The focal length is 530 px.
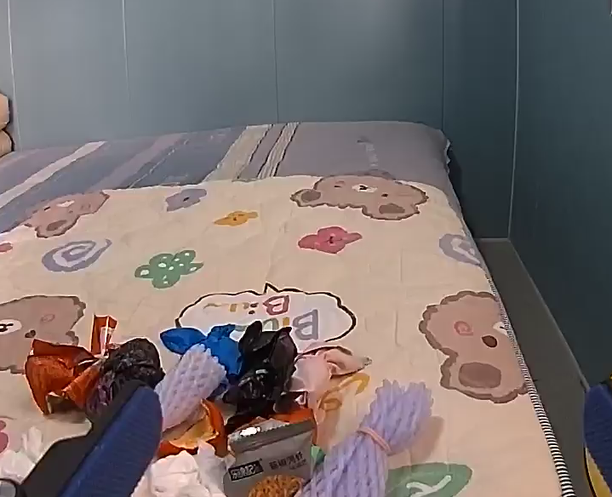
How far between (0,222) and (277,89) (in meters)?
1.088

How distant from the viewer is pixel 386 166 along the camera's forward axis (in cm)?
121.1

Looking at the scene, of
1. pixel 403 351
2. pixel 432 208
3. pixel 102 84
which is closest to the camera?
pixel 403 351

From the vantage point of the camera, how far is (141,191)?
0.999 m

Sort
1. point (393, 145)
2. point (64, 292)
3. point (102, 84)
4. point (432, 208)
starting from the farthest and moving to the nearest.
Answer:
1. point (102, 84)
2. point (393, 145)
3. point (432, 208)
4. point (64, 292)

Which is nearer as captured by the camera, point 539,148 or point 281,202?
point 281,202

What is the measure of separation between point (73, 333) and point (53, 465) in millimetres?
548

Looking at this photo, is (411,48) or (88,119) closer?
(411,48)

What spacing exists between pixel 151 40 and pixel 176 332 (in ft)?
5.313

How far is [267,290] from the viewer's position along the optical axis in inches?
24.68

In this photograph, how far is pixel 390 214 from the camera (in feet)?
2.557

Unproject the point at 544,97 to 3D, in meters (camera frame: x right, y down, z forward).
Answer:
(0.711, -0.459, 1.415)

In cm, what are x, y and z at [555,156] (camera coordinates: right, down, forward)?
(69.8, -26.1, 133.9)

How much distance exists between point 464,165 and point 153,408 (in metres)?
1.876

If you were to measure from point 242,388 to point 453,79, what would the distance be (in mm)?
1596

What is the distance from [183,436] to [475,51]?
168.3cm

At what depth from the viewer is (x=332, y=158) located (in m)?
1.334

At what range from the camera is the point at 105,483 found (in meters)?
0.085

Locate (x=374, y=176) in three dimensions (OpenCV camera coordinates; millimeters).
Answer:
(125, -132, 945)

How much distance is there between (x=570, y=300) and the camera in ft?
4.107

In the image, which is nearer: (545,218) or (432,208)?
(432,208)

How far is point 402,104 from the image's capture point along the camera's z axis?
1793 mm

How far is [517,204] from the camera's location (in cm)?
179.4
